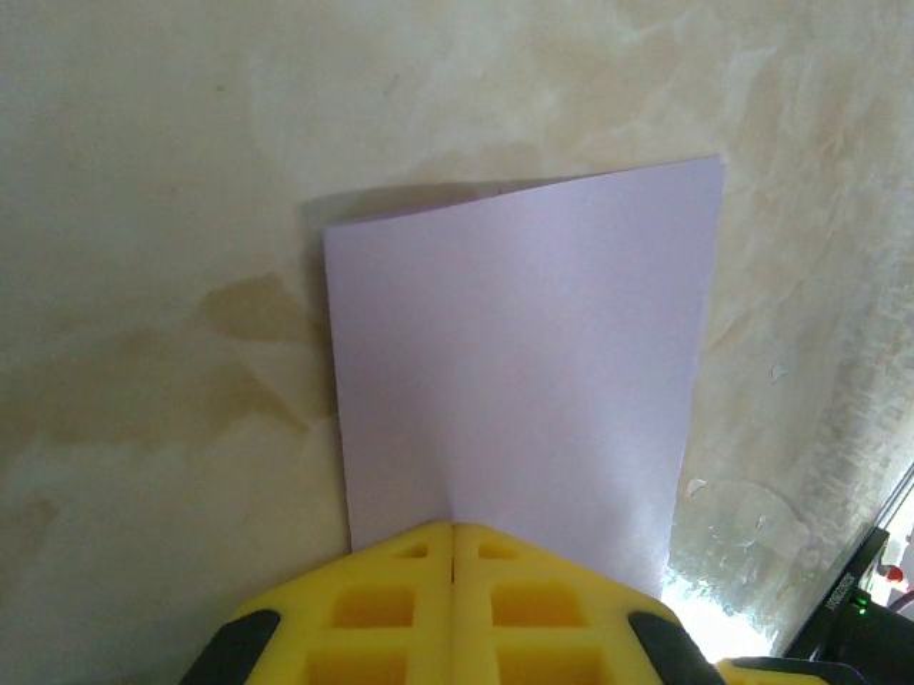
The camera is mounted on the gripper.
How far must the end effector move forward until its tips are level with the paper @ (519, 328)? 1.3 cm.
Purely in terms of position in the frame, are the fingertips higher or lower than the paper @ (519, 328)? Lower.
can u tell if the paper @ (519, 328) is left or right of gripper Right.
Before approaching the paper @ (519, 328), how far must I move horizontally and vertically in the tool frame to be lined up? Right by 1.0 cm, up by 3.5 cm.
